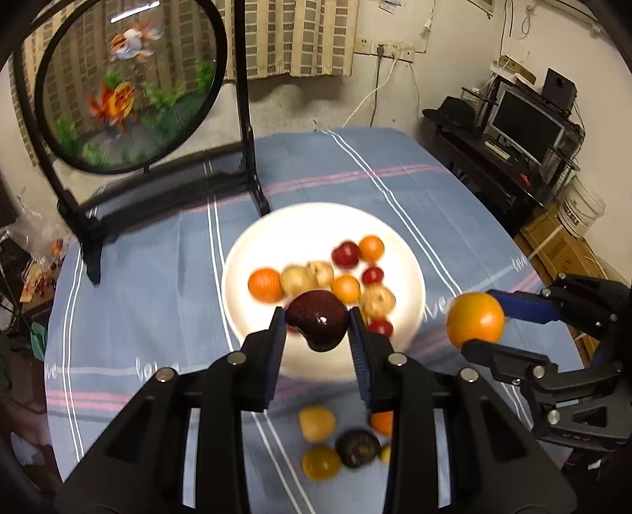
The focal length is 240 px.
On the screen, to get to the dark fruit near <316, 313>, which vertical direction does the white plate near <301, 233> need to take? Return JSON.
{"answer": "down"}
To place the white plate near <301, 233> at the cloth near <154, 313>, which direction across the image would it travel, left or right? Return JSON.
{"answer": "left"}
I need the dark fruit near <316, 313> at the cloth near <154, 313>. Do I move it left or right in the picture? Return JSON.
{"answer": "left"}
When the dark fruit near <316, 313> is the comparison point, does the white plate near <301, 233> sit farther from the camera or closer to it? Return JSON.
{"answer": "farther"}
